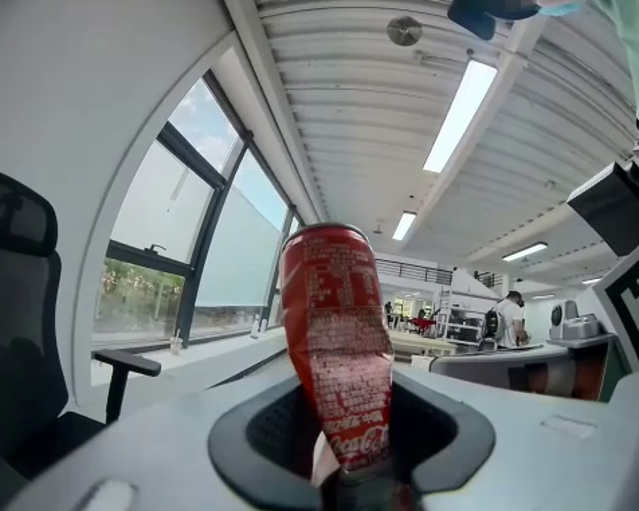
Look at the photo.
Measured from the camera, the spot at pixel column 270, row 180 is 272 cm away.
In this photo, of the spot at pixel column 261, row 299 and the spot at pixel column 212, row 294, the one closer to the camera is the spot at pixel column 212, row 294.
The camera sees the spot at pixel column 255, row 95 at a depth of 150 cm.
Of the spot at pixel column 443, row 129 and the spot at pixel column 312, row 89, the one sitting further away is the spot at pixel column 312, row 89.
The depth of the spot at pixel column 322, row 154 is 254 cm.
